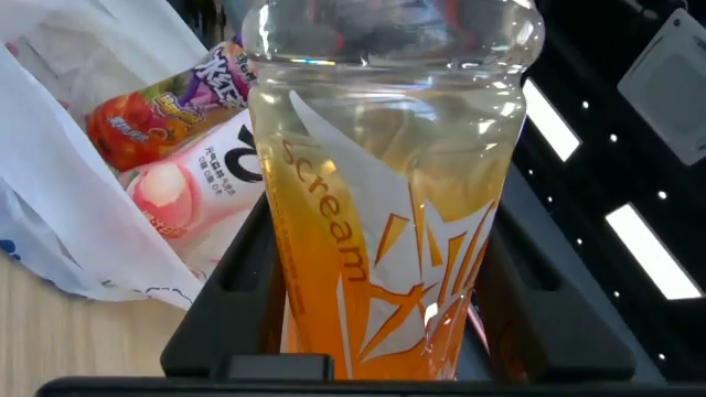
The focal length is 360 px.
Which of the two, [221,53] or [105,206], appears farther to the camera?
[221,53]

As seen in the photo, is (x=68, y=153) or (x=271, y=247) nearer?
(x=271, y=247)

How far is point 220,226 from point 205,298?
196mm

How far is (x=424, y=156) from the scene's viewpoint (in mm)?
74

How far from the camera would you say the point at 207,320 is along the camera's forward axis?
0.240 feet

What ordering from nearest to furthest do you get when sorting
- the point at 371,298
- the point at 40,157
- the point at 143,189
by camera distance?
the point at 371,298, the point at 40,157, the point at 143,189

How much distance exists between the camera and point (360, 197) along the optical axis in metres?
0.075

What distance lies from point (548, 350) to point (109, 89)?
408mm

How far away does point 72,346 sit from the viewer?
0.672ft

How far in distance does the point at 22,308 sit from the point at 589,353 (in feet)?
0.825

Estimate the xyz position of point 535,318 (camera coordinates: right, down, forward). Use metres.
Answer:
(0.037, 0.024, 0.071)

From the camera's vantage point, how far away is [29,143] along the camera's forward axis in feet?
0.622

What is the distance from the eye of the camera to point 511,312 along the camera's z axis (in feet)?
0.256

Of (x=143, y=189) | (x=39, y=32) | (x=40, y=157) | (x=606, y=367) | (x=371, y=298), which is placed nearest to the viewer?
(x=606, y=367)

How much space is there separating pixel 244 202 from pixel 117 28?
0.235 m

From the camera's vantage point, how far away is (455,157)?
0.075 meters

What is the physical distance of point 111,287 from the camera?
0.724 ft

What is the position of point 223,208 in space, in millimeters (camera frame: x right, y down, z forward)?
(-85, 8, 243)

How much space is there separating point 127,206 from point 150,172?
0.036 meters

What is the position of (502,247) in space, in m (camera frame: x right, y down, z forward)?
(0.038, 0.013, 0.090)

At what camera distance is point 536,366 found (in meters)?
0.067

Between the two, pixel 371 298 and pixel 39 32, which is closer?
pixel 371 298

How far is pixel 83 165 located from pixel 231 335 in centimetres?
18.7
